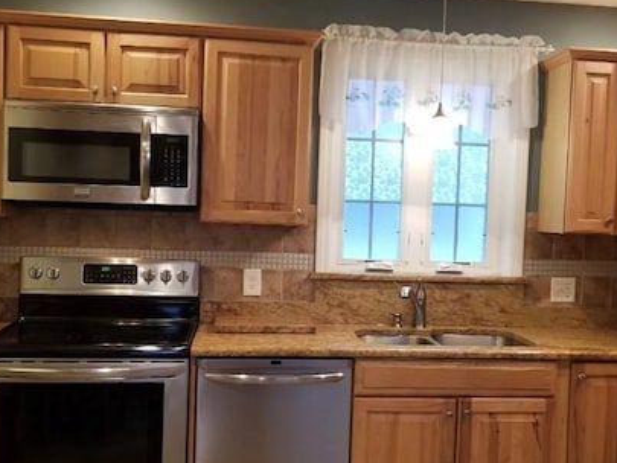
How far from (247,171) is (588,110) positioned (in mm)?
1480

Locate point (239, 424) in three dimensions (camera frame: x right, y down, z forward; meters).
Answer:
(-0.26, 0.72, 2.92)

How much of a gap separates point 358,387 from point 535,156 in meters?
1.47

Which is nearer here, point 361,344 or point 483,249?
point 361,344

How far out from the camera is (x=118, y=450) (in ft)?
9.43

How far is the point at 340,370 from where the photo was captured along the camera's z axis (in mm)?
2961

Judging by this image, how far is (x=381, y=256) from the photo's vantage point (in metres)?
3.67

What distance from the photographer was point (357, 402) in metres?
2.97

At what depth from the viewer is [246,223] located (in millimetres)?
3280

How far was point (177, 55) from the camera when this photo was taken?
320 cm

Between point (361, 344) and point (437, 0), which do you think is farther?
point (437, 0)

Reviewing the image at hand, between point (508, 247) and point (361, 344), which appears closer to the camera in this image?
point (361, 344)

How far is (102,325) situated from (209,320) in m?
0.46

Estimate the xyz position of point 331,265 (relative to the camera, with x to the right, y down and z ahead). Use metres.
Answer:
(0.11, 0.16, 3.61)

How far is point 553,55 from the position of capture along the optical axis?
349 cm

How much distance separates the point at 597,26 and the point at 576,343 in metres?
1.52

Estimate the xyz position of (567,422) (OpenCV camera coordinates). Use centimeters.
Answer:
(103, 76, 304)

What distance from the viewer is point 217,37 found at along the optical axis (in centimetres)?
320

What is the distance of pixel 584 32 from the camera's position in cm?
366

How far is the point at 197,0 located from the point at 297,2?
441 mm

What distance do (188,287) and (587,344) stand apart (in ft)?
5.63
